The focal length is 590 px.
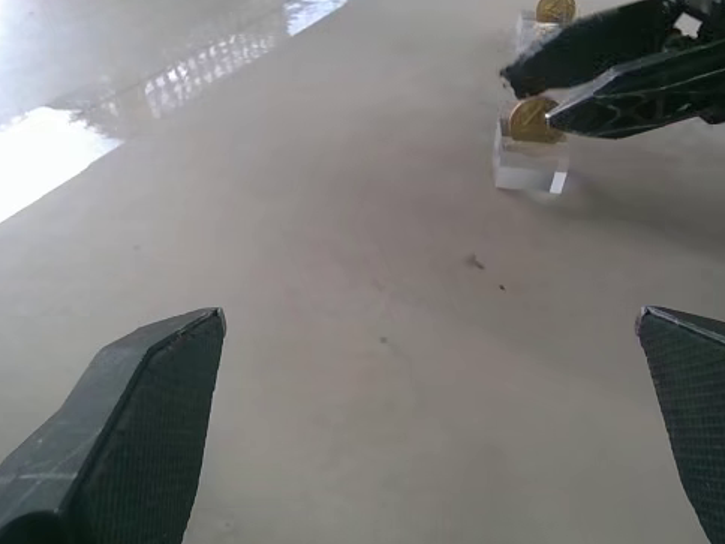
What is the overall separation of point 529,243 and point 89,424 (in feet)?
0.648

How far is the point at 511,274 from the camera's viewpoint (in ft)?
0.721

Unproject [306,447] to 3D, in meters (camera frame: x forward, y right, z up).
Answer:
(0.163, -0.016, -0.049)

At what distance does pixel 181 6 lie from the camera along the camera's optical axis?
1.383 ft

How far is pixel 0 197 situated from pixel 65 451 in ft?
0.763

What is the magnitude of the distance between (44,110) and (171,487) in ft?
0.955

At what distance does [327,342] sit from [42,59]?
281 mm

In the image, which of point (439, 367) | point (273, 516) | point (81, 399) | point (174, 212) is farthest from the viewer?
point (174, 212)

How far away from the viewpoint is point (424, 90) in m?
0.330

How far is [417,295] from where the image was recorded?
0.690ft

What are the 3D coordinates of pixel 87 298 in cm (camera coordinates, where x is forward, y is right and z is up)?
(20.7, -9.6, -0.9)

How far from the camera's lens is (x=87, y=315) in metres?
0.201

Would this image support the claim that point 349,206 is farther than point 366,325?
Yes

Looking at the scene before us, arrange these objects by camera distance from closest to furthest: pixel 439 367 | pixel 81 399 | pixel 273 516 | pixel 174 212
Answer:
pixel 81 399 → pixel 273 516 → pixel 439 367 → pixel 174 212

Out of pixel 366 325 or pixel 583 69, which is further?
pixel 583 69

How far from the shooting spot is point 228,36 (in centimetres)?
38.3

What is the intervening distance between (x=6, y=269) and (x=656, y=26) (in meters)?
0.279

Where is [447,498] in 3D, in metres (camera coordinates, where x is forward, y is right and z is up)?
(0.151, 0.022, -0.059)

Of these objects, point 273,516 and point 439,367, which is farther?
point 439,367

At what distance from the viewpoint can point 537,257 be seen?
228 millimetres

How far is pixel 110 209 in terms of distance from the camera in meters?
0.247

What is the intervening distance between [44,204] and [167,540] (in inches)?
8.43

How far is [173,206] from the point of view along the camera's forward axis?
24.9 centimetres
